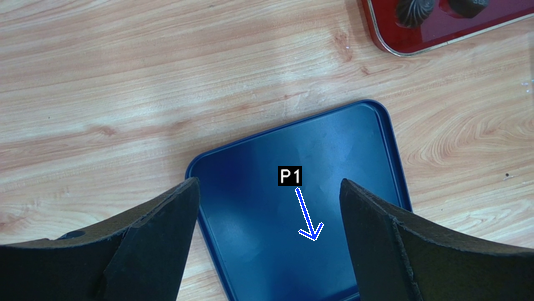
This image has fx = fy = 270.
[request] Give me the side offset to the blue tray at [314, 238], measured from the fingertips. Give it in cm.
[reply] 4.1 centimeters to the right
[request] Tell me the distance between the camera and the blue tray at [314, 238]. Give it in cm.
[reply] 25.4 centimeters
